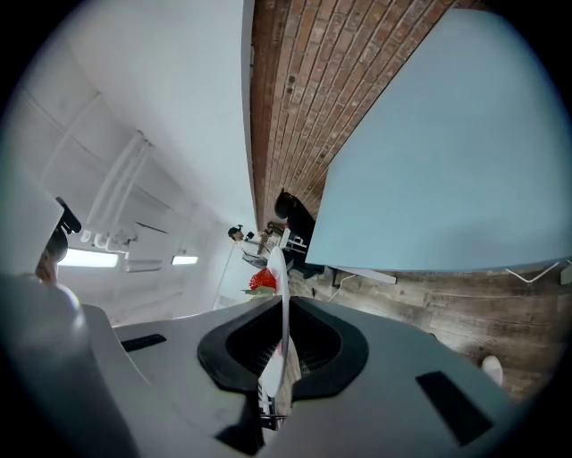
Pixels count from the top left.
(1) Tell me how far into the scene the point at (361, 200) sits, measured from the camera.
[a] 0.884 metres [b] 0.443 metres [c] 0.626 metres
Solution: [b] 0.443 metres
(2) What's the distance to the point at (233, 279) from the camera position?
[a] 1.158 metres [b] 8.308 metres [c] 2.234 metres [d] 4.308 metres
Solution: [d] 4.308 metres
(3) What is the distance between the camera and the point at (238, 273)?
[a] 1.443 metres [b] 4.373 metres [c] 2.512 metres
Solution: [b] 4.373 metres
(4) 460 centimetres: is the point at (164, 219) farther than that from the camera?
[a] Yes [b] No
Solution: [b] No
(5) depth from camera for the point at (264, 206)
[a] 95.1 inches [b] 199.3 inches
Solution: [a] 95.1 inches
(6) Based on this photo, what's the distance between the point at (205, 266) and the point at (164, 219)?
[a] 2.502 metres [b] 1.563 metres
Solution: [a] 2.502 metres
